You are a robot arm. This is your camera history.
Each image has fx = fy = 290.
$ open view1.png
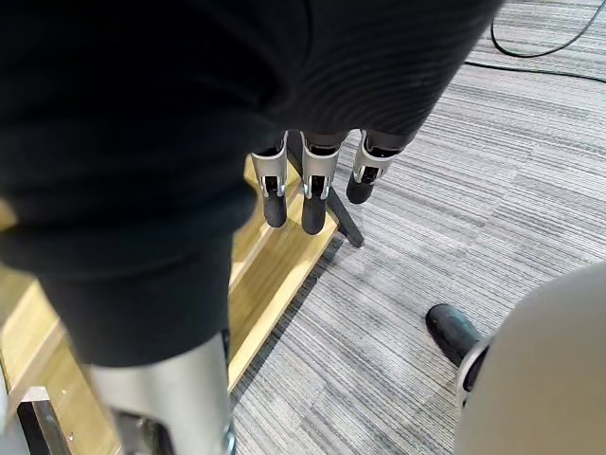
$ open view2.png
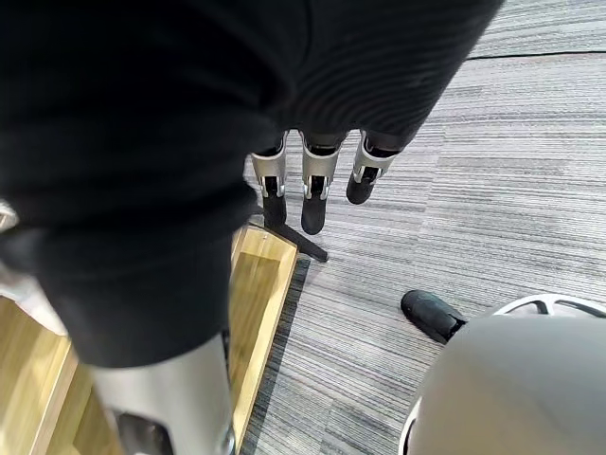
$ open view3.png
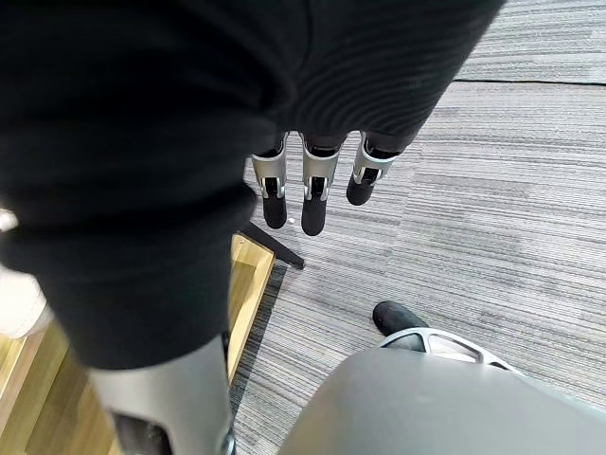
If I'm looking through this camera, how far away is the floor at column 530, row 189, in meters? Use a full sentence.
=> The range from the camera to the floor at column 530, row 189 is 0.521 meters.
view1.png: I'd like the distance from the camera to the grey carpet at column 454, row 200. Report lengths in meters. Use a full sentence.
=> The grey carpet at column 454, row 200 appears at a camera distance of 0.578 meters.
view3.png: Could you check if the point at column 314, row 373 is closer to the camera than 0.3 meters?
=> no
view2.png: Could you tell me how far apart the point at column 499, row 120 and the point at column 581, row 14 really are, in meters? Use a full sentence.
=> The Euclidean distance from the point at column 499, row 120 to the point at column 581, row 14 measures 0.262 meters.
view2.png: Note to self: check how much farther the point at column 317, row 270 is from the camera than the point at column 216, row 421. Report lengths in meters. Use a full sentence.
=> The depth of the point at column 317, row 270 exceeds that of the point at column 216, row 421 by 0.605 meters.
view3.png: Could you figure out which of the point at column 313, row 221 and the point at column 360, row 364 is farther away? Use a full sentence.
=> Out of the point at column 313, row 221 and the point at column 360, row 364, the one further from the camera is the point at column 313, row 221.
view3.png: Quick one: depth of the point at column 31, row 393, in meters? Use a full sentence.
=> Along the camera's viewing axis, the point at column 31, row 393 is 0.280 meters out.
